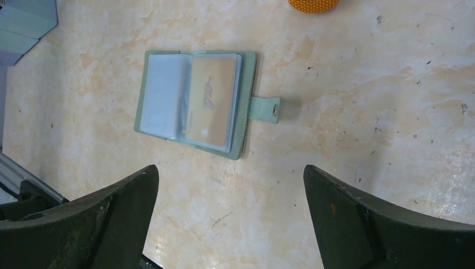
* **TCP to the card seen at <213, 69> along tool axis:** 127 millimeters
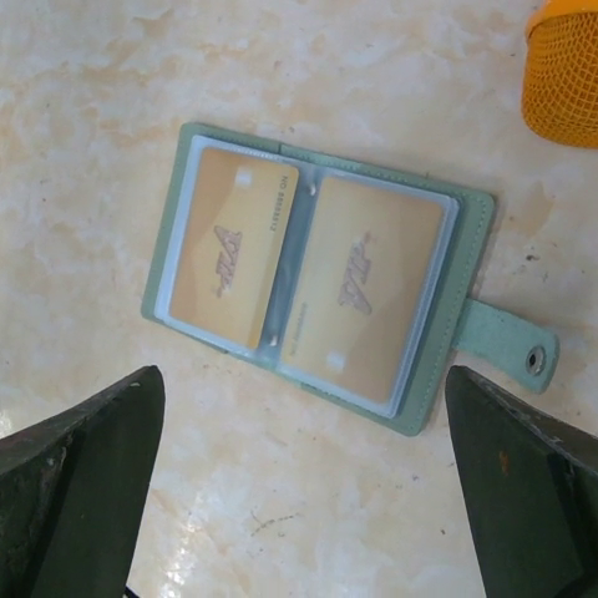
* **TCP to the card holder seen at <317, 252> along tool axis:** 88 millimeters
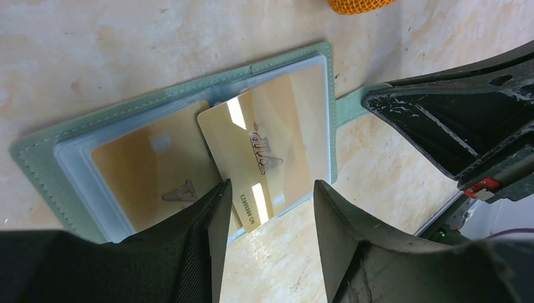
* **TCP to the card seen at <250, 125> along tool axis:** 23 millimeters
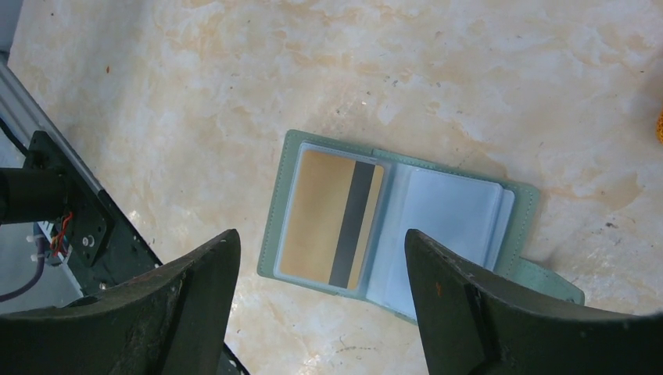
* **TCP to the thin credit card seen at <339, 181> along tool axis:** 66 millimeters
